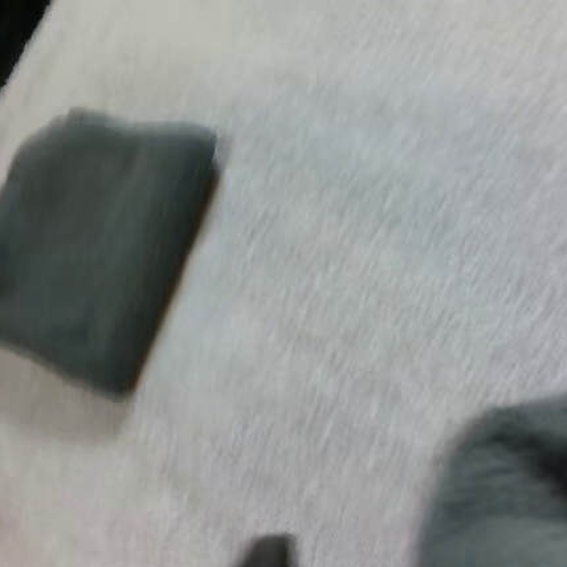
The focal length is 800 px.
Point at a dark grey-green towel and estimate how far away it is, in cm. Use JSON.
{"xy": [65, 272], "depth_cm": 42.2}
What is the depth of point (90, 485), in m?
0.42
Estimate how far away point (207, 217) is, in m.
0.43
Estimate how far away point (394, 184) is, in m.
0.38
